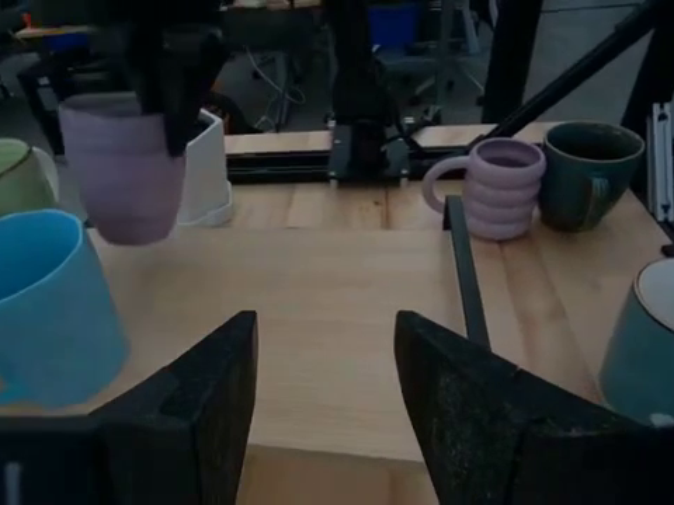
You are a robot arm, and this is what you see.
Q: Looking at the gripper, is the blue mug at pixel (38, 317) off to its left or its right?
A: left
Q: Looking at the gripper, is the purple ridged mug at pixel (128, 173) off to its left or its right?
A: left
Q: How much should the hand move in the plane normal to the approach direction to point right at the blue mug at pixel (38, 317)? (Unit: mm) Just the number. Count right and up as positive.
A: (-140, -52)
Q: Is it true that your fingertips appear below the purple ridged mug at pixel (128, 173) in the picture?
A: Yes.
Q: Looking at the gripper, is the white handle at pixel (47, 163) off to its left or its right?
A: left
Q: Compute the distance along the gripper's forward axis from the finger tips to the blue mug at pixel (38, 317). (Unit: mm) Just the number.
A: 109
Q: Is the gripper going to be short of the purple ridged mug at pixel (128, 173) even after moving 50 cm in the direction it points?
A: No.
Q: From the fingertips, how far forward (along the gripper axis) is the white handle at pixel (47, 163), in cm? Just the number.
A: 26.4
